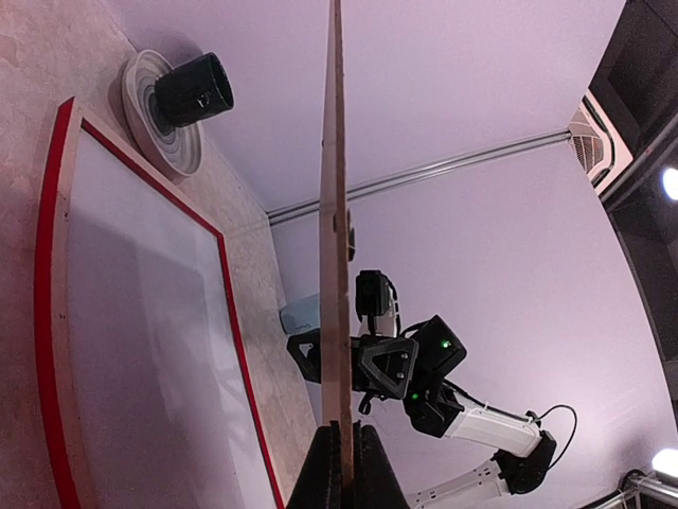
Query: What's the camera's distance to the surface at (289, 194)?
Result: ~0.959 m
Query: Can you tell how far the surface at (397, 265) is from the camera?
Result: ~0.960 m
Query: Taking the surface at (226, 124) as the reference, how far behind it is the surface at (569, 350) in depth?
Result: ~0.177 m
Query: Checking: how far is the surface at (189, 304) from my camera right now?
Result: ~0.403 m
Query: Say the depth of the surface at (511, 388).
Result: ~0.828 m
Query: Depth of the surface at (354, 488) from the viewer?
Result: ~0.071 m
Query: distance from the surface at (569, 350) to the surface at (354, 488)?
Result: ~0.983 m
